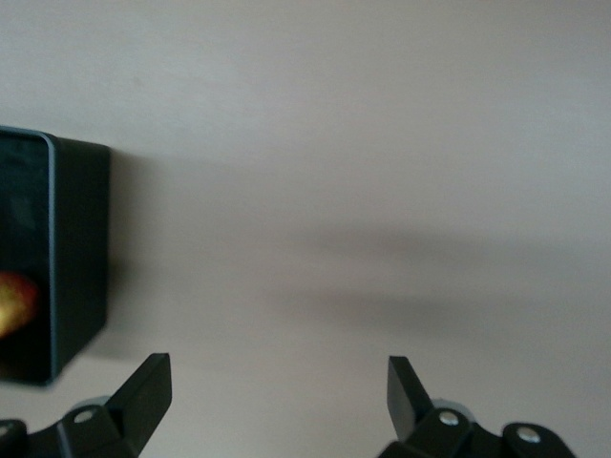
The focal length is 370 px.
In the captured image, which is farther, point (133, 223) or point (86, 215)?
point (133, 223)

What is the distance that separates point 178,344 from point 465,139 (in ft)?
1.30

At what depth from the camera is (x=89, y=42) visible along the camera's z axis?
37.6 centimetres

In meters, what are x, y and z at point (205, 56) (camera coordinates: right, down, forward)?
(-0.104, -0.177, 0.374)

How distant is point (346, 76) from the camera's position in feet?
1.22

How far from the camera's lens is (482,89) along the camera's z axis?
370 mm

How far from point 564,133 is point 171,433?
1.867 ft

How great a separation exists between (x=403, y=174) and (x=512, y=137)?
11.6cm

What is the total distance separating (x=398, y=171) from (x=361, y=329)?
183mm

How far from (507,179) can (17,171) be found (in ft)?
1.74

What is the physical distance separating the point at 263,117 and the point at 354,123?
0.09m

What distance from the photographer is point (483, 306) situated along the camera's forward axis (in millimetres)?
414

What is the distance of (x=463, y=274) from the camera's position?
0.41m

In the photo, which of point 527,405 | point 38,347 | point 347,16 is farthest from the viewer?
point 527,405

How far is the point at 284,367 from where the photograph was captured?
438 millimetres

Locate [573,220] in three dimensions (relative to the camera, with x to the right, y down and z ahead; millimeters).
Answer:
(284, -10, 392)

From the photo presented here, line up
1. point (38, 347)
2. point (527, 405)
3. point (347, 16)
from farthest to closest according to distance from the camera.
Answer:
point (527, 405), point (38, 347), point (347, 16)

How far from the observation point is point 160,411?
14.1cm

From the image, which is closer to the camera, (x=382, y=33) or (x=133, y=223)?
(x=382, y=33)

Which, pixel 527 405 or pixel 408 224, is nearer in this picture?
pixel 408 224

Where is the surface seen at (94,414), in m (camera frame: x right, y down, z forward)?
(-0.062, 0.054, 0.107)

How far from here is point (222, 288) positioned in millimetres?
421

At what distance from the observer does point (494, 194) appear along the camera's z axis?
39.0cm
